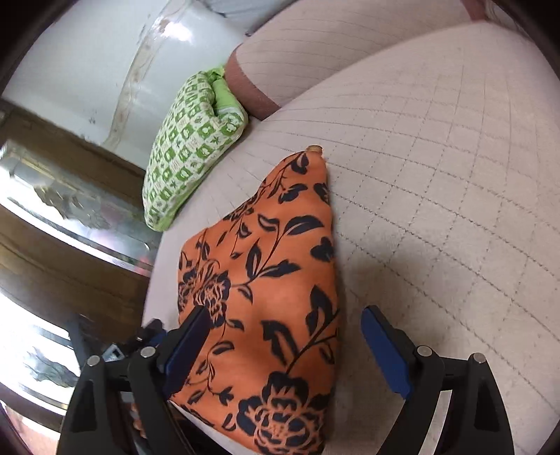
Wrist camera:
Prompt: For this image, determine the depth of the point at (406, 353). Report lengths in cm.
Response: 6.8

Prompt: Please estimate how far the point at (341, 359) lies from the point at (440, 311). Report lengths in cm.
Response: 8.1

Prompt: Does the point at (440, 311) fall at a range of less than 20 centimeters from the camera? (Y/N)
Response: Y

